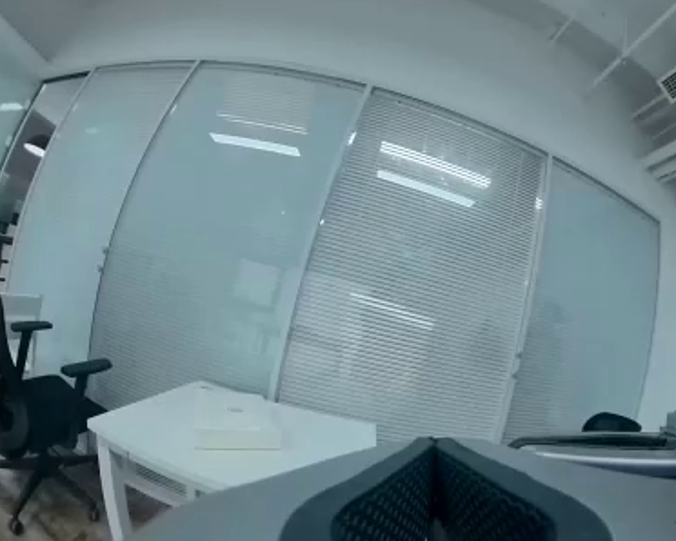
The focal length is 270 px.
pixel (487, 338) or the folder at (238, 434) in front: The folder at (238, 434)
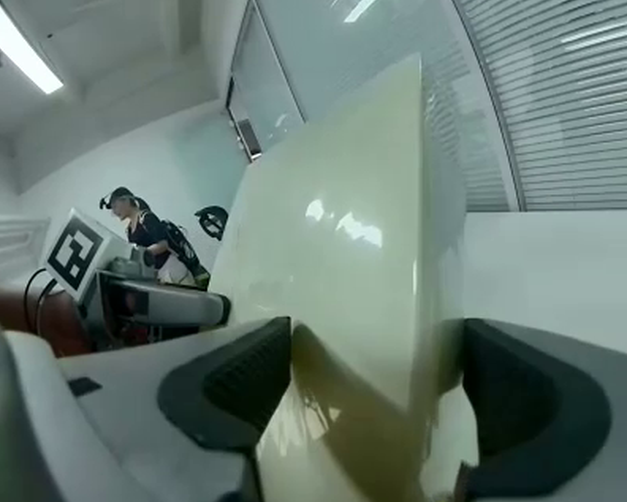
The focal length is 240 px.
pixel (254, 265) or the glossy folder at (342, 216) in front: The glossy folder at (342, 216)
